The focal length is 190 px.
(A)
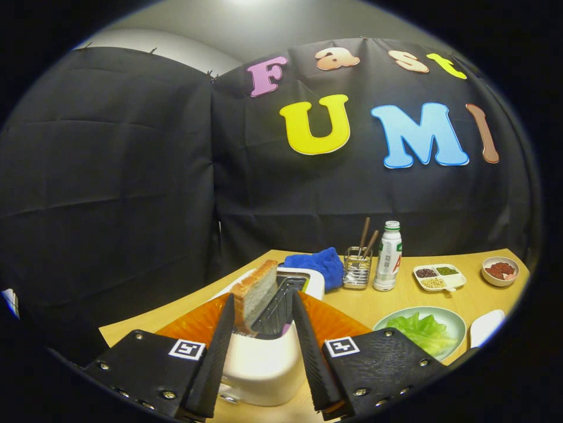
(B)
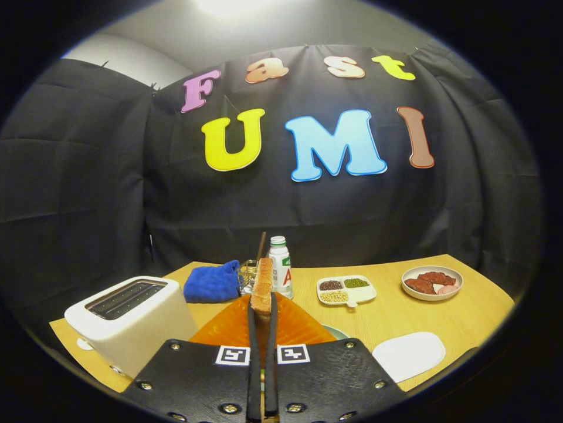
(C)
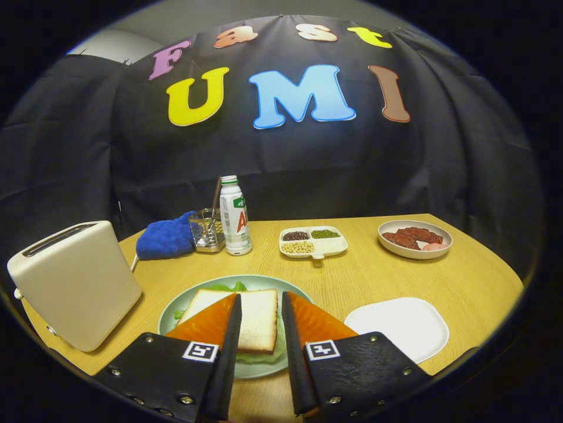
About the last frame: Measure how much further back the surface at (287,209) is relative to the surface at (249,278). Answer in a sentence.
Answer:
With the surface at (249,278) set to zero depth, the surface at (287,209) sits at 14.5 inches.
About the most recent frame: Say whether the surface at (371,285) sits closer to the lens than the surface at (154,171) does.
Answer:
yep
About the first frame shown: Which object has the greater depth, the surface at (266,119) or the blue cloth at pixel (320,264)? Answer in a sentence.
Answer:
Between the blue cloth at pixel (320,264) and the surface at (266,119), the one that lies farther from the camera is the surface at (266,119).
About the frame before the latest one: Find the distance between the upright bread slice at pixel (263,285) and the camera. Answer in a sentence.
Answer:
The distance from the camera to the upright bread slice at pixel (263,285) is 5.2 inches.
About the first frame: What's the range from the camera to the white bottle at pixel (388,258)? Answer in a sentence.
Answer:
The camera sees the white bottle at pixel (388,258) at a depth of 15.9 inches.
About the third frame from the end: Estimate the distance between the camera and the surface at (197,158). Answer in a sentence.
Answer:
The estimated depth of the surface at (197,158) from the camera is 35.9 inches.
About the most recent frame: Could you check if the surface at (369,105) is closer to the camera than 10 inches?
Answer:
nope
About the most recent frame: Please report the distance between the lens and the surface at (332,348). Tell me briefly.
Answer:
The depth of the surface at (332,348) is 2.4 inches.
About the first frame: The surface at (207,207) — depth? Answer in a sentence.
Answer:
Looking through the camera, the surface at (207,207) is about 38.5 inches away.
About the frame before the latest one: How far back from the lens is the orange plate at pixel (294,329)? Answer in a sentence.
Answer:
In camera coordinates, the orange plate at pixel (294,329) has a depth of 3.3 inches.
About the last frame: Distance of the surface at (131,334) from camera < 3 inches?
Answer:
nope
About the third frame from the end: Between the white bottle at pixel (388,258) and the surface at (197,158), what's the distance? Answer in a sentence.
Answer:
The straight-line distance between the white bottle at pixel (388,258) and the surface at (197,158) is 38.3 inches.
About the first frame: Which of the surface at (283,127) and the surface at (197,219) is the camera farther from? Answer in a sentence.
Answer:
In terms of distance to the camera, between the surface at (283,127) and the surface at (197,219) the larger belongs to the surface at (197,219).
